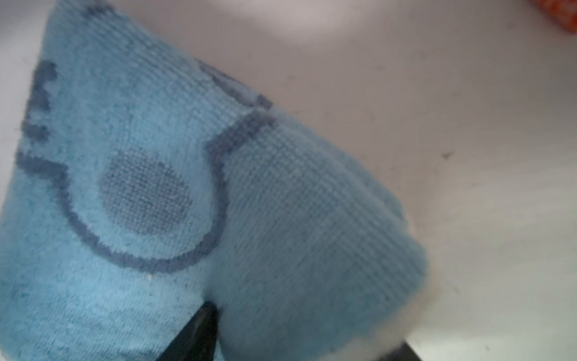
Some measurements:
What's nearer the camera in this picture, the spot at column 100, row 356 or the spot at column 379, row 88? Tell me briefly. The spot at column 379, row 88, I think.
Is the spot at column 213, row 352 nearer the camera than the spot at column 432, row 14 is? No
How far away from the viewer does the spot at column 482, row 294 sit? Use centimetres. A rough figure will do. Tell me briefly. It's about 8 centimeters away.
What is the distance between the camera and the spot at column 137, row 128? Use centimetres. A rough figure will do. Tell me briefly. The camera is 7 centimeters from the spot at column 137, row 128.
